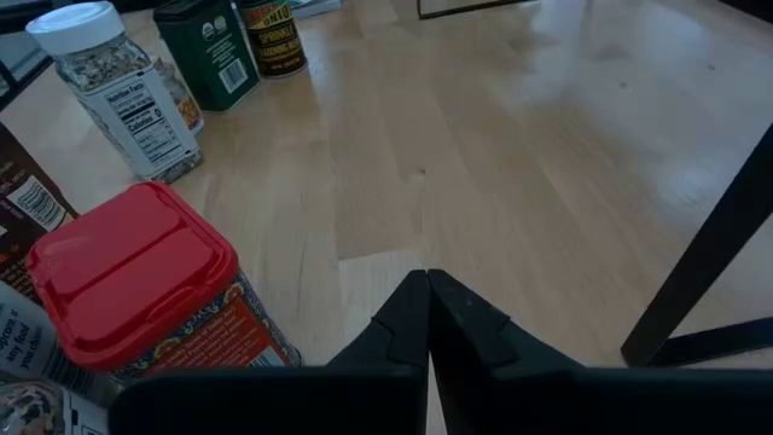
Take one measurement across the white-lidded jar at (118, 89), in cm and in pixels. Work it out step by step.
True size: about 4.6 cm
Opposite edges: (88, 112), (152, 65)
Apparent size = sqrt((152 - 88)^2 + (112 - 65)^2) = 79 px
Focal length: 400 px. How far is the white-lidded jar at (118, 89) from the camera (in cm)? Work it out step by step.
Distance from the camera = focal length * true size / apparent size = 400 * 4.6 / 79 = 23.3 cm
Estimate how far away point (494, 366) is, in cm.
5.9
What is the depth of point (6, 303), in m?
0.133
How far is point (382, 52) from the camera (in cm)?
38.3
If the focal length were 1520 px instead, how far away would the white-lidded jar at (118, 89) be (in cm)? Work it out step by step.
Distance from the camera = focal length * true size / apparent size = 1520 * 4.6 / 79 = 88.5 cm
